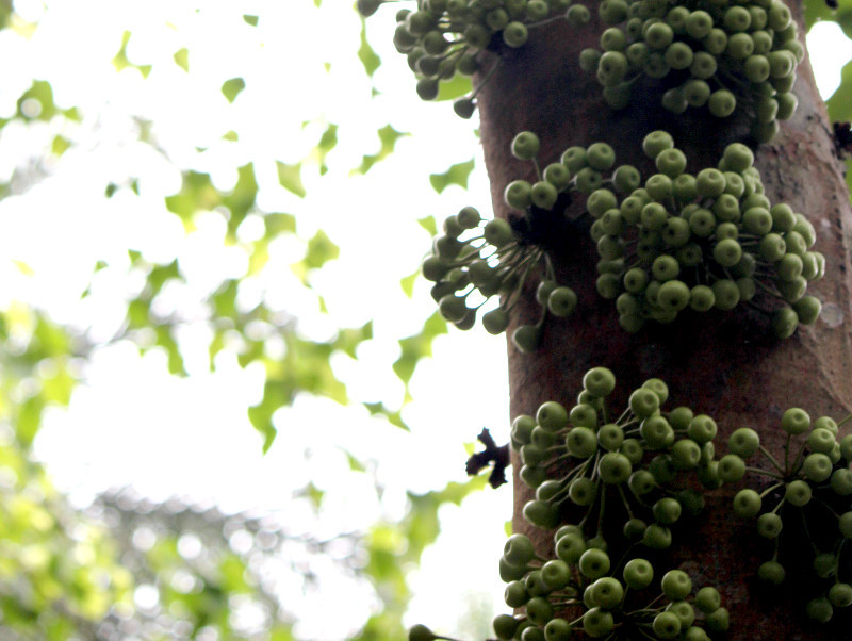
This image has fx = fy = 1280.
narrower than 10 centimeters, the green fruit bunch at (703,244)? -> No.
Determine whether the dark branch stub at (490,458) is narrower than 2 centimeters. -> No.
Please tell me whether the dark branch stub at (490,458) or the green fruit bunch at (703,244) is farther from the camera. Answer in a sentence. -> Between the dark branch stub at (490,458) and the green fruit bunch at (703,244), the one lying at greater depth is the dark branch stub.
